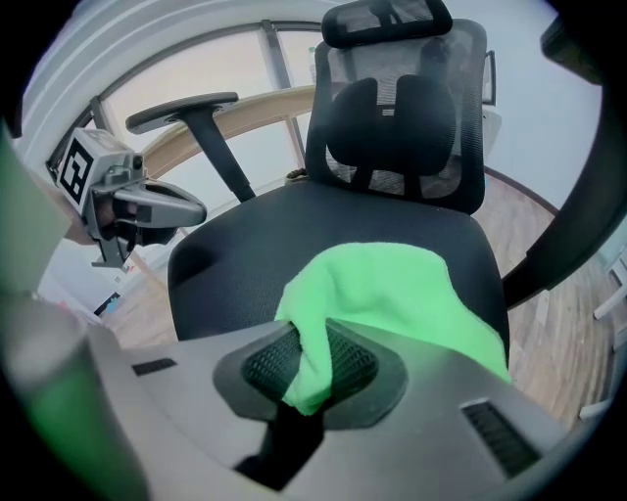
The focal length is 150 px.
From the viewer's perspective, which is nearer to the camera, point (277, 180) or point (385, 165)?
point (385, 165)

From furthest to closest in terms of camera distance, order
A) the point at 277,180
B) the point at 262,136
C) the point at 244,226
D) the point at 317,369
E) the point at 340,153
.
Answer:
the point at 277,180
the point at 262,136
the point at 340,153
the point at 244,226
the point at 317,369

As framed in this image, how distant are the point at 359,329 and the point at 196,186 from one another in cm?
172.1

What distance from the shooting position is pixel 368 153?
0.32 metres

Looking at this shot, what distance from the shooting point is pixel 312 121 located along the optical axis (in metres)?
0.35

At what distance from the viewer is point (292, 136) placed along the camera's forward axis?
1378mm

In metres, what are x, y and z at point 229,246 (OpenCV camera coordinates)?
(-0.140, 0.001, 0.226)

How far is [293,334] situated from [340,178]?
1.434 ft

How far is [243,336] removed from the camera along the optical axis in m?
0.07

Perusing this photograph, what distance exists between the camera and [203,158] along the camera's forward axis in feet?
3.48

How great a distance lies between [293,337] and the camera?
86 millimetres

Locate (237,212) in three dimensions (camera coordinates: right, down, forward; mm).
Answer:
(-175, -75, 312)

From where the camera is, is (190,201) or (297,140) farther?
(297,140)

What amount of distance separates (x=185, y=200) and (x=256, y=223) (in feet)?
0.44

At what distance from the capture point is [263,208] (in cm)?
31.1

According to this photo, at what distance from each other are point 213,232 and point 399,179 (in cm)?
44.1

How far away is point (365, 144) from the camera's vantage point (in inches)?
12.36
